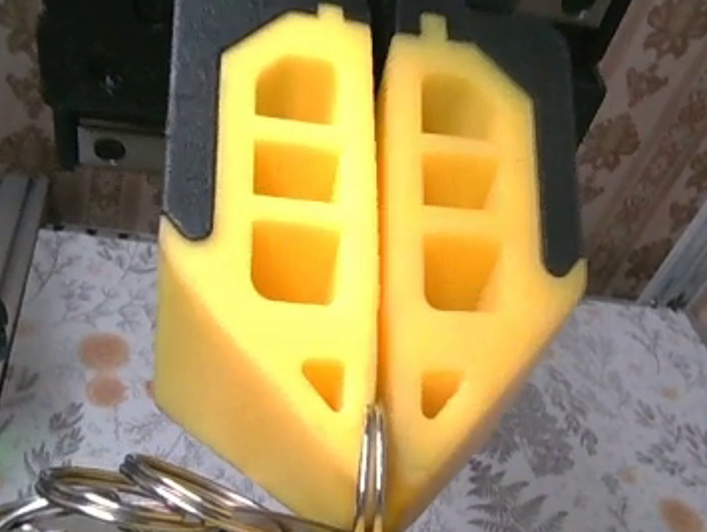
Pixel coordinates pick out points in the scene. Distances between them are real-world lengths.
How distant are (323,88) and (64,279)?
59.9 centimetres

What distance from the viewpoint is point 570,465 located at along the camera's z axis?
0.663 m

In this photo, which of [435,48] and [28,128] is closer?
[435,48]

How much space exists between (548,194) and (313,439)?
1.76 inches

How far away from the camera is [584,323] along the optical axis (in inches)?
32.69

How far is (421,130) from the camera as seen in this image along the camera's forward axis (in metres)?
0.110

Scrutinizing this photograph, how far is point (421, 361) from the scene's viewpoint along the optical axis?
0.292ft

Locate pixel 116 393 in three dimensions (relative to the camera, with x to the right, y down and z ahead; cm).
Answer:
(-17.8, 9.6, 58.1)

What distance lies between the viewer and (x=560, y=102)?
0.109 meters

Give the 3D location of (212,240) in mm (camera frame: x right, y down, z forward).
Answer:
(-16, -3, 89)

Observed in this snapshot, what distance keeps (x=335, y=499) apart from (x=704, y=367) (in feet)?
2.761

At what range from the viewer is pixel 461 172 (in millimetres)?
102

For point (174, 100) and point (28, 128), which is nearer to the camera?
point (174, 100)

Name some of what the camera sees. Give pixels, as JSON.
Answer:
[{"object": "keyring", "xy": [371, 487]}]

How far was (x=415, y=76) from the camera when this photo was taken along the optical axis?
104 millimetres

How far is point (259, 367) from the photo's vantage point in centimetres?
8.5

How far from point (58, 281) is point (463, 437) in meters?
0.620
